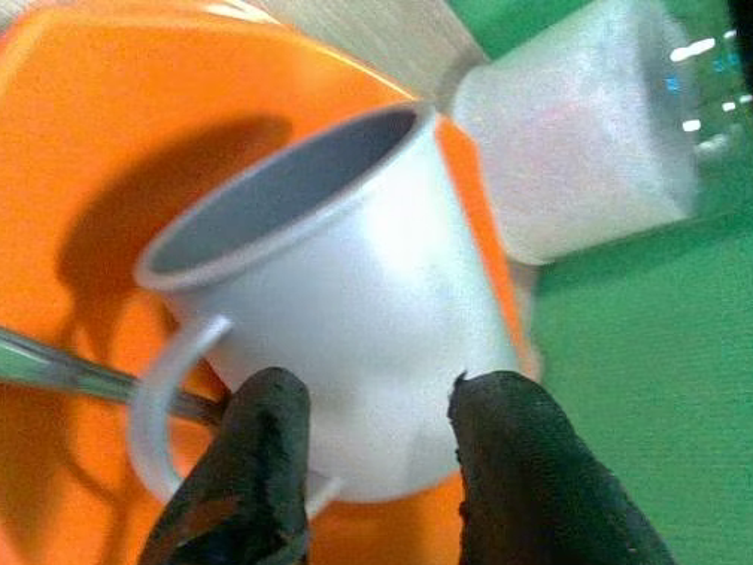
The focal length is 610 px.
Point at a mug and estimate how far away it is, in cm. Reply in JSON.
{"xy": [342, 321], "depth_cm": 12.8}
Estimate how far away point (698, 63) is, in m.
0.225
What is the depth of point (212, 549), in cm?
6.1
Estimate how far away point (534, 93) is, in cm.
27.1
